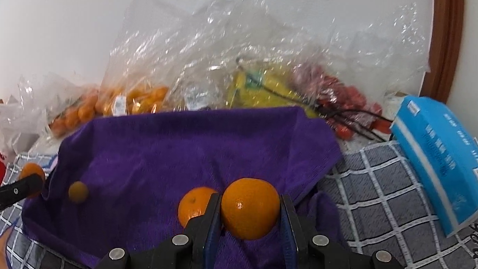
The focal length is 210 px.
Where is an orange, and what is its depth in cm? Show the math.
Pixel: (251, 204)
Endpoints: (221, 208), (279, 208)
Size in the image = 279 - 221 = 58 px
Real size ≈ 3.0 cm
Depth = focal length · real size / size in the image = 210 · 3.0 / 58 = 10.9 cm
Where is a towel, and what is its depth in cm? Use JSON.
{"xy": [138, 164], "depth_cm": 23.8}
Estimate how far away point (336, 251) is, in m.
0.07
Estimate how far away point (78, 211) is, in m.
0.18
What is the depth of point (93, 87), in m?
0.38
